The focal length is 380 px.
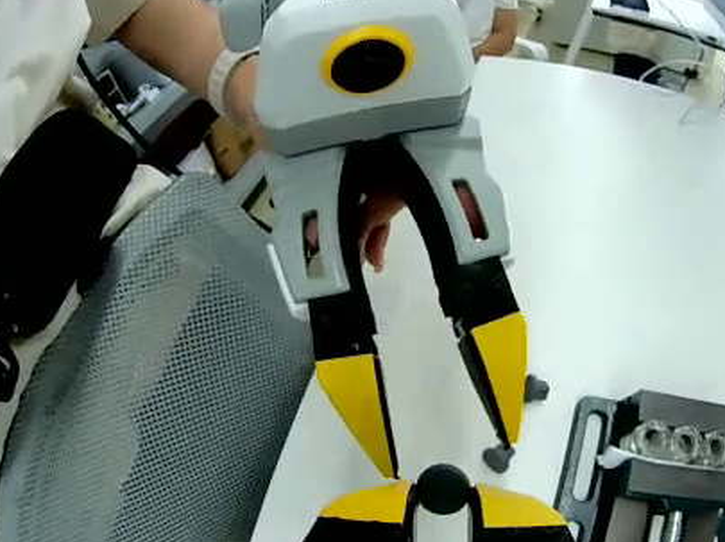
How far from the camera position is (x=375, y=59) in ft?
0.32

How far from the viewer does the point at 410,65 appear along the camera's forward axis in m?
0.10

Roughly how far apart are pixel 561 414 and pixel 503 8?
923mm

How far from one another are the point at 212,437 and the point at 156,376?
0.07 meters

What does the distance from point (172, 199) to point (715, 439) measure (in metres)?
0.36

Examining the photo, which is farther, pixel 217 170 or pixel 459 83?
pixel 217 170

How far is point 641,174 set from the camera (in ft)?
0.99

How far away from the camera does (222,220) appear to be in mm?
251

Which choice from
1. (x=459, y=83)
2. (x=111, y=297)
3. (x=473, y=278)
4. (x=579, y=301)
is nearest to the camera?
(x=459, y=83)

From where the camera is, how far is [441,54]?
0.330 ft

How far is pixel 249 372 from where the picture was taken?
10.83 inches

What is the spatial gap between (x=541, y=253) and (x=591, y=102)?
276 mm

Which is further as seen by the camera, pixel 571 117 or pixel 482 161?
pixel 571 117

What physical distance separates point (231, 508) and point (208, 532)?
0.103 ft

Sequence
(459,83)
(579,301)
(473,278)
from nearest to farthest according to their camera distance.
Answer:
(459,83) → (473,278) → (579,301)

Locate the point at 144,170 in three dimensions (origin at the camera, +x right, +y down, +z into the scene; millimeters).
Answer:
(-167, -76, 245)

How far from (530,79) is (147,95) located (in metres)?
1.24

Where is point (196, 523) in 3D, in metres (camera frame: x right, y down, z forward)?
(-0.145, 0.193, 0.234)

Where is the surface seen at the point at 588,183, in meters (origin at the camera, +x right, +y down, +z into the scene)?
(0.211, -0.089, 0.310)

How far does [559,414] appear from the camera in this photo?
20.5 cm

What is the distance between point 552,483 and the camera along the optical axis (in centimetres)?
18.1

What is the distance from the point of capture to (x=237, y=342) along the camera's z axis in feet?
0.88

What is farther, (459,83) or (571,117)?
(571,117)
